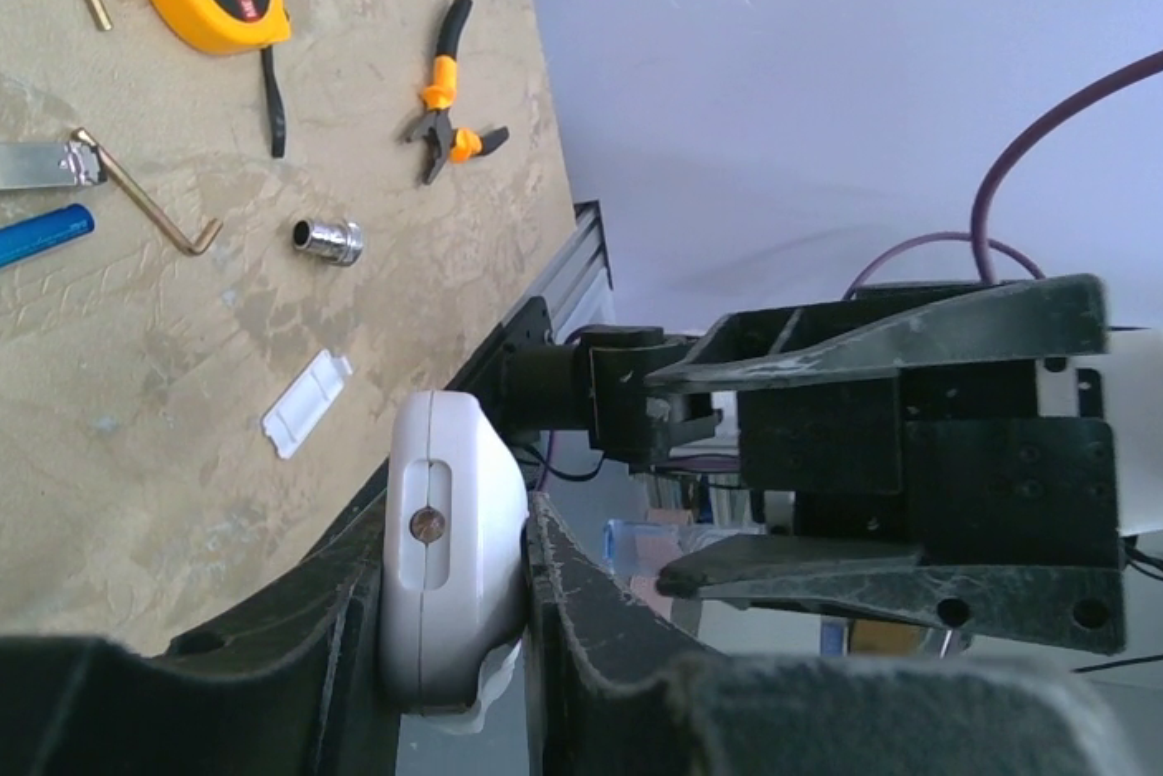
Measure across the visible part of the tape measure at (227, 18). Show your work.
Real size ≈ 5.0 cm
Endpoints: (162, 18), (287, 18)
Size in pixels = 287 − 162 = 125 px
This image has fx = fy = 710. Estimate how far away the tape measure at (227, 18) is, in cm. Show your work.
Depth = focal length × real size ÷ size in pixels = 710 × 5.0 ÷ 125 = 28.4 cm
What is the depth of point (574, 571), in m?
0.099
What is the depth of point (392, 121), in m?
0.410
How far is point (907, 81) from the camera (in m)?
0.585
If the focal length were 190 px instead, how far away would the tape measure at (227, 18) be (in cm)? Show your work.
Depth = focal length × real size ÷ size in pixels = 190 × 5.0 ÷ 125 = 7.6 cm
